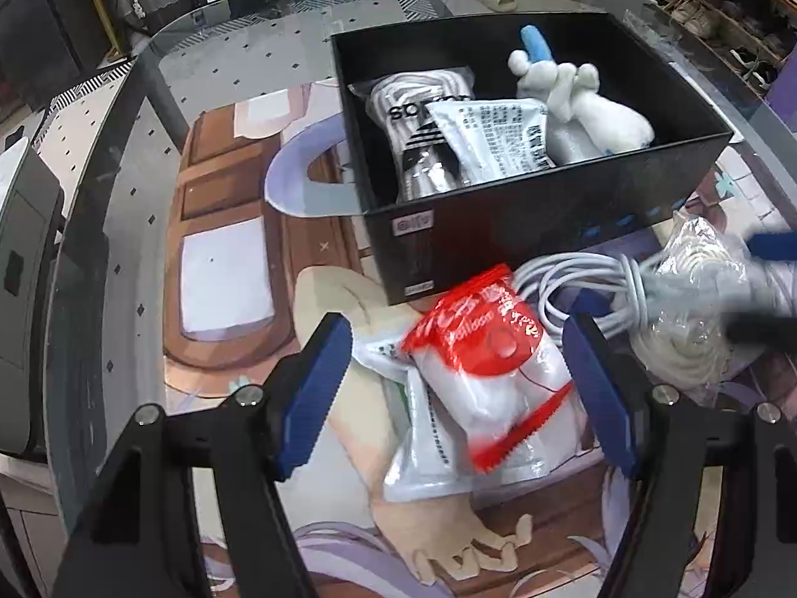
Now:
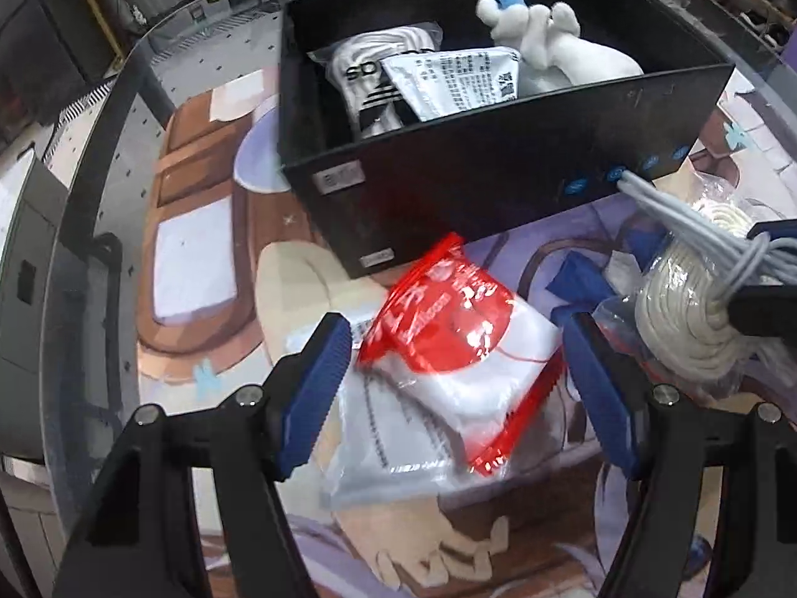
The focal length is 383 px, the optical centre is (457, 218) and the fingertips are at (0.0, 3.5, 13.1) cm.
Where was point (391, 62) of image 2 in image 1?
[435, 108]
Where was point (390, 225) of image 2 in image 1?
[439, 261]
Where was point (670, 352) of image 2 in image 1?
[660, 363]
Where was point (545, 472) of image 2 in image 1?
[563, 474]
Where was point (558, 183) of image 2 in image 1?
[577, 229]
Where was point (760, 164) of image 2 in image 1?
[745, 211]
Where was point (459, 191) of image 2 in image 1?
[501, 235]
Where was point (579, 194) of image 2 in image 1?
[593, 237]
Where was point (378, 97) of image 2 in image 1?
[421, 139]
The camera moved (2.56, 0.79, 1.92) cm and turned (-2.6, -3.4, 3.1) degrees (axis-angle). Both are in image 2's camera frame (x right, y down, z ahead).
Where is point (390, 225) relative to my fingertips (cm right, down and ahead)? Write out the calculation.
In image 1: (439, 261)
Lens distortion: small
Corrected for the turn = (439, 261) rotated by (2.6, 3.4, -3.1) degrees = (464, 244)
Disparity in x = 464 − 390 = 74 px
Pixels from centre = 464 − 457 = 7 px
Depth = (focal length × move right − pixels from centre × move ahead) ÷ disparity = (383 × 2.56 − 7 × 1.92) ÷ 74 = (980.48 − 13.44) ÷ 74 = 967.04 ÷ 74 = 13.1 cm
Right of the camera = (x − centre x) × depth ÷ focal length = (390 − 457) × 13.1 ÷ 383 = -2.3 cm
Down from the camera = (y − centre y) × depth ÷ focal length = (225 − 218) × 13.1 ÷ 383 = 0.2 cm
Offset = (right, down, depth) − fingertips = (-2.3, 0.2, 13.1) − (0.0, 3.5, 13.1) = (-2.3, -3.3, 0.0) cm
If I closed now, would that point be between the fingertips? no
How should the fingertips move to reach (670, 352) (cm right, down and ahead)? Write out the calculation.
In image 1: (660, 363)
Lens distortion: too large to triangulate
Depth by eye ≈ 12.2 cm
Right of the camera ≈ 8.0 cm
Down from the camera ≈ 5.1 cm
Offset = (right, down, depth) − fingertips = (8.0, 5.1, 12.2) − (0.0, 3.5, 13.1) = (8.0, 1.6, -0.9) cm
If I closed now, would that point be between the fingertips? no
